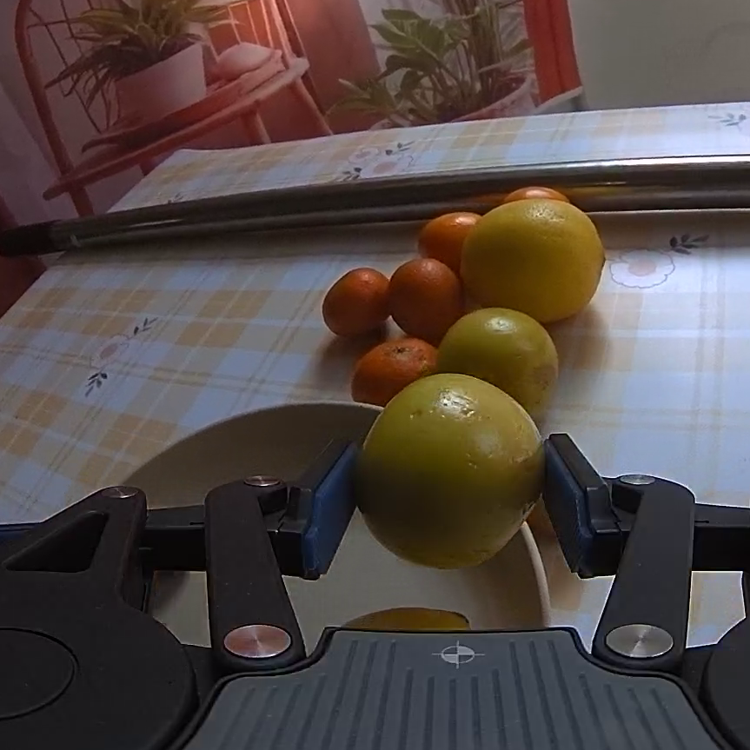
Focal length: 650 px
1. I'm trying to tell which is farther from the camera, the large yellow fruit at column 448, row 474 or the long metal pole at column 704, row 179.
A: the large yellow fruit
B: the long metal pole
B
2. Would you say the large yellow fruit at column 448, row 474 is wider than 8 centimeters?
A: No
B: Yes
A
3. Work out how far the orange at column 424, row 289 is from the camera's viewpoint.
A: 28.3 centimeters
B: 9.8 centimeters
C: 16.6 centimeters
A
4. How far is the orange at column 424, row 289 located from the long metal pole at column 704, row 179?
A: 24.8 centimeters
B: 15.1 centimeters
B
